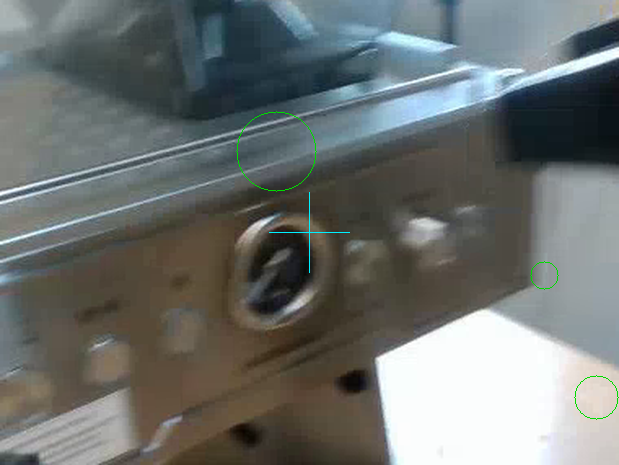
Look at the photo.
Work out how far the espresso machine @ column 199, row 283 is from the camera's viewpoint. 33.6 cm
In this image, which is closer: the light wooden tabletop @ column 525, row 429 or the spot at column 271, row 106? The spot at column 271, row 106
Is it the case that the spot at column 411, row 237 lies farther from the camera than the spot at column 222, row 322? Yes
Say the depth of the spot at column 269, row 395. 37.3 cm
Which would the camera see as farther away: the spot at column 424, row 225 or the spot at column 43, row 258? The spot at column 424, row 225
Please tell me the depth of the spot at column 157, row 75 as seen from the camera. 40.8 cm
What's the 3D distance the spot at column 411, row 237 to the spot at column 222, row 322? 9.5 cm
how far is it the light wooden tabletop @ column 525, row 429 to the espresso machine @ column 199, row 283 47.1 cm
